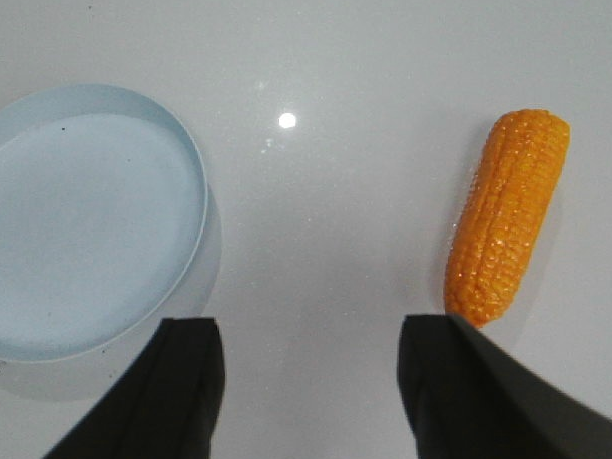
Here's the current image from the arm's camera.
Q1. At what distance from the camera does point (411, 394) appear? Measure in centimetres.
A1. 10.2

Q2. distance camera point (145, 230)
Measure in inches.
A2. 12.6

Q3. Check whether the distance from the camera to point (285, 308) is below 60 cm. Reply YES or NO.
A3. YES

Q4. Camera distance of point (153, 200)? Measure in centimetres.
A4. 32.5

